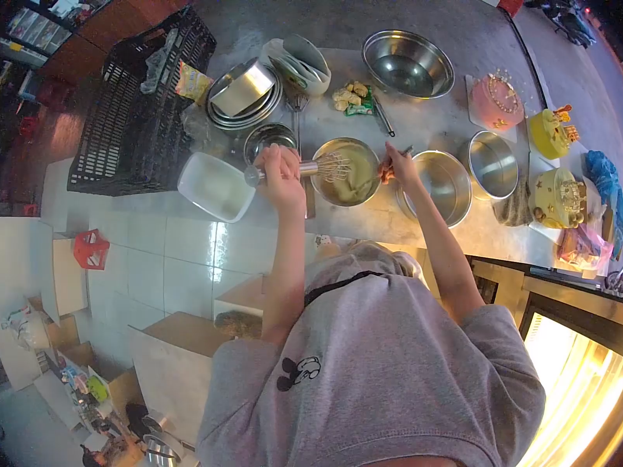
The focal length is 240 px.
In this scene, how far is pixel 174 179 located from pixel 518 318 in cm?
128.6

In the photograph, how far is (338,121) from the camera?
1.949ft

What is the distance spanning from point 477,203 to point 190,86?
88.3cm

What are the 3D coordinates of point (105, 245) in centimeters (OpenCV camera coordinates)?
(-169.6, 7.9, 143.7)

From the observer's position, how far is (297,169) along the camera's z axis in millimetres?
304

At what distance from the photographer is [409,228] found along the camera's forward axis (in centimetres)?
58.0

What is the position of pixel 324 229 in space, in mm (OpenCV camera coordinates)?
(34, -10, 604)

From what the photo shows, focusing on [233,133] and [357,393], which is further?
[233,133]

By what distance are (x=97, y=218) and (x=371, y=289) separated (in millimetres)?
2165

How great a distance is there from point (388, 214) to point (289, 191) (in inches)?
14.80

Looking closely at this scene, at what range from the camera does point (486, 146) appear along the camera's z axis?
21.82 inches

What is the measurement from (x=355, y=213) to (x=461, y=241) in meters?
0.313

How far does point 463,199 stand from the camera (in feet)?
1.728

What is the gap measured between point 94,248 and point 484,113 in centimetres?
266.6

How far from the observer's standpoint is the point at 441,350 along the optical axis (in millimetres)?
199

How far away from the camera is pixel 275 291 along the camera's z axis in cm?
33.9

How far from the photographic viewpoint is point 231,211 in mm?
633

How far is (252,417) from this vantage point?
0.162 m

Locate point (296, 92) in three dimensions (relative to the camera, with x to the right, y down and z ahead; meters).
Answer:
(-0.041, -0.402, 0.596)

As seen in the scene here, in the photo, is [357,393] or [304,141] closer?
[357,393]
